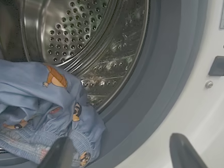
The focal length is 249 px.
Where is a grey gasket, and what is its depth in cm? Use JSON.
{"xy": [179, 20], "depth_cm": 20.9}
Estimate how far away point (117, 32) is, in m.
0.543
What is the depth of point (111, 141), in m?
0.278
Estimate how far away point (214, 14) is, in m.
0.218
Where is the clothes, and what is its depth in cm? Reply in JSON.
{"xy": [16, 107], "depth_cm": 27.3}
